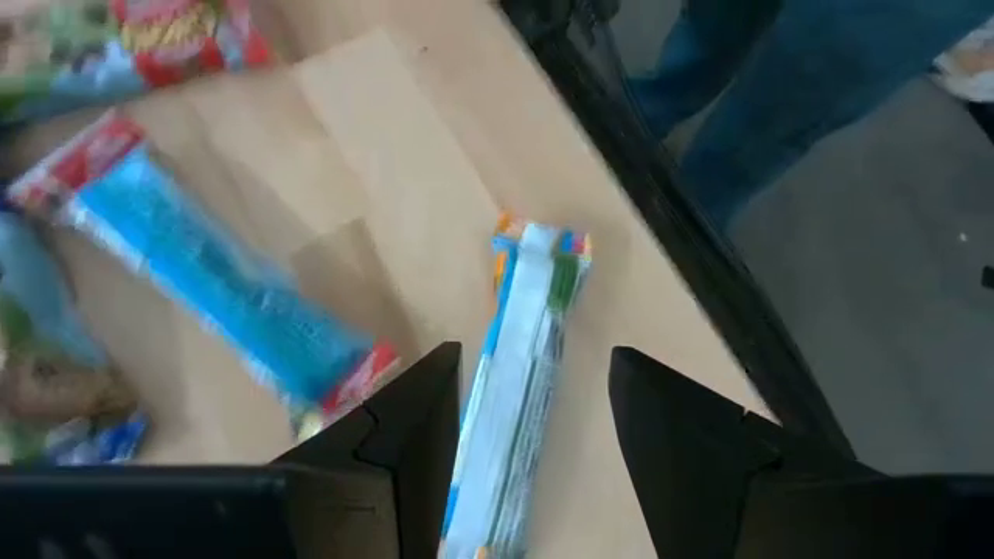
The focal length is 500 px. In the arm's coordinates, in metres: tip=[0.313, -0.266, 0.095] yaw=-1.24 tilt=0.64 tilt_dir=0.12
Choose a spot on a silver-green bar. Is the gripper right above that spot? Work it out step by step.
Silver-green bar: pixel (536, 288)
Going straight down, the gripper lands at: (496, 392)
Gap right in the picture ≈ 0.014 m
Gap up in the picture ≈ 0.038 m
Picture right, in the arm's axes = (cos(yaw), sin(yaw)) = (cos(-1.24), sin(-1.24)) = (0.325, -0.946)
Picture up, in the arm's axes = (-sin(yaw), cos(yaw)) = (0.946, 0.325)
Move = gap right · picture right + gap up · picture up = 0.014 · (0.325, -0.946) + 0.038 · (0.946, 0.325) = (0.040, -0.001) m
Goal = tip + move = (0.313, -0.266) + (0.040, -0.001) = (0.353, -0.267) m
Distance to move = √(0.040² + (-0.001)²) = 0.040 m
Lined up (within 0.02 m)? 0.040 ≥ 0.02, so no
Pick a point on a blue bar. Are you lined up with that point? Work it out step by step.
Blue bar: pixel (202, 294)
Going straight down, the gripper lands at: (496, 392)
Gap right in the picture ≈ -0.104 m
Gap up in the picture ≈ 0.032 m
Picture right, in the arm's axes = (cos(yaw), sin(yaw)) = (cos(-1.24), sin(-1.24)) = (0.325, -0.946)
Picture up, in the arm's axes = (-sin(yaw), cos(yaw)) = (0.946, 0.325)
Move = gap right · picture right + gap up · picture up = -0.104 · (0.325, -0.946) + 0.032 · (0.946, 0.325) = (-0.004, 0.109) m
Goal = tip + move = (0.313, -0.266) + (-0.004, 0.109) = (0.309, -0.157) m
Distance to move = √((-0.004)² + 0.109²) = 0.109 m
Lined up (within 0.02 m)? 0.109 ≥ 0.02, so no
